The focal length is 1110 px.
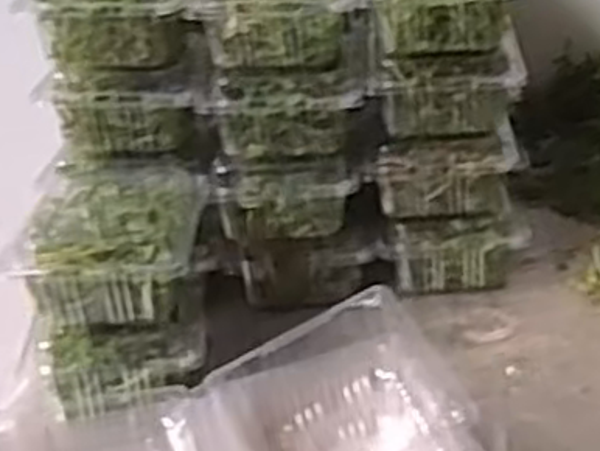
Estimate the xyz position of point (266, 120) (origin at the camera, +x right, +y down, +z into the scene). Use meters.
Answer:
(-0.023, -0.072, 0.765)

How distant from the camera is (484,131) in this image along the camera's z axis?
0.784 meters

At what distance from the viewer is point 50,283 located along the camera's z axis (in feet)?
2.238

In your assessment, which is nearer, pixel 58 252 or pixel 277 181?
pixel 58 252

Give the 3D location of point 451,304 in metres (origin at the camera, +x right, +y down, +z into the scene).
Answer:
(0.114, 0.059, 0.829)

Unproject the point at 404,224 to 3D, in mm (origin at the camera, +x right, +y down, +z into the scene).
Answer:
(77, -1, 814)

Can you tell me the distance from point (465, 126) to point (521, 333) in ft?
0.496

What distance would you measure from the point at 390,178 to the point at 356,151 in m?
0.031

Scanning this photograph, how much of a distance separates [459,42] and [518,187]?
259mm

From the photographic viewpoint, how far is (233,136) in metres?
0.779

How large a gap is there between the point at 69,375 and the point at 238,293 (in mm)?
170

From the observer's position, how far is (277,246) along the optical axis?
82.2cm

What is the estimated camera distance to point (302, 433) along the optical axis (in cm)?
61.5

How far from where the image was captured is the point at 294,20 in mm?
741

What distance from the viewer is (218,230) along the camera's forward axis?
0.828 meters

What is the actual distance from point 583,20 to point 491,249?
45.2 cm

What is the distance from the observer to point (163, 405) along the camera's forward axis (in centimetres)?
59.6

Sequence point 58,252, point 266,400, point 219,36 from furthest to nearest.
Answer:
1. point 219,36
2. point 58,252
3. point 266,400

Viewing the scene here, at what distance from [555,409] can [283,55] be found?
0.964 feet

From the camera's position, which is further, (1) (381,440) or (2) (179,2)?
(2) (179,2)

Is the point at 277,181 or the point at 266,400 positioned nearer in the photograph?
the point at 266,400

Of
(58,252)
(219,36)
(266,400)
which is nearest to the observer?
(266,400)

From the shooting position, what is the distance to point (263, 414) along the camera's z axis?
61.2 centimetres
